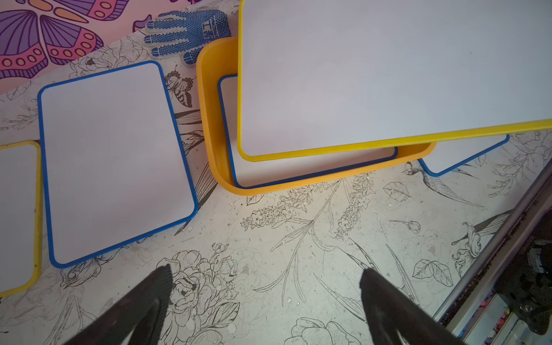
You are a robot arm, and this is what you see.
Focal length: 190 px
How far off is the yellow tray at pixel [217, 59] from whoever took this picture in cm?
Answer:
That's 33 centimeters.
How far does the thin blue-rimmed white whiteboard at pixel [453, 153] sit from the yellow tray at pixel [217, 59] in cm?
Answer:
Around 46 centimeters.
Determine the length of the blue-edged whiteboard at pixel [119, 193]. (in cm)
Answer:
I'd put the blue-edged whiteboard at pixel [119, 193] at 30 centimeters.
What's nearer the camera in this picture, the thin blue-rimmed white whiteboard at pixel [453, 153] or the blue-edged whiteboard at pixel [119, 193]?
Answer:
The blue-edged whiteboard is nearer the lens.
